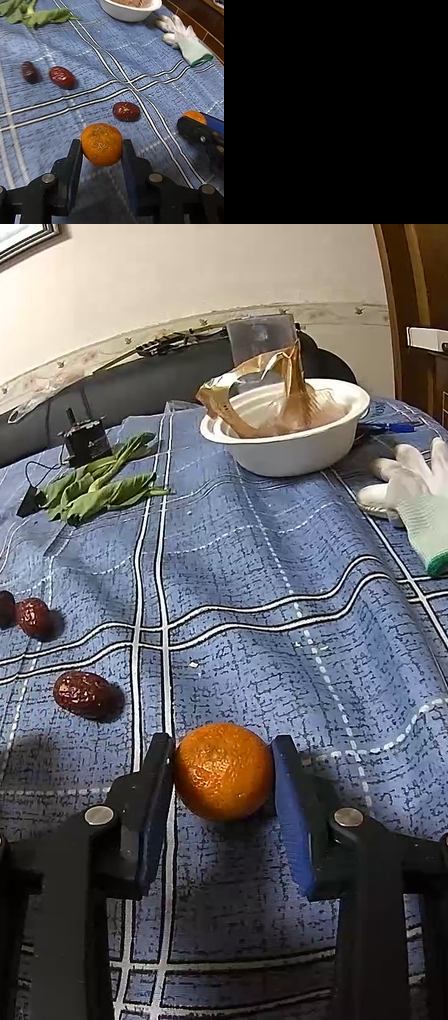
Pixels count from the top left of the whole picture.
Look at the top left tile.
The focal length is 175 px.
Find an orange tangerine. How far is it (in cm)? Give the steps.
Position in the image: (101, 148)
Opposite edges: (81, 144), (122, 144)
Apparent span = 122 - 81 = 41 px
Real span ≈ 2.7 cm
Distance = focal length · real span / apparent span = 175 · 2.7 / 41 = 11.5 cm
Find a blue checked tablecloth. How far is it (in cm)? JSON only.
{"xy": [46, 55], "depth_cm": 21.4}
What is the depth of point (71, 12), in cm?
32.1
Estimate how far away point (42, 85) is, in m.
0.19
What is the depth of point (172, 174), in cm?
15.4
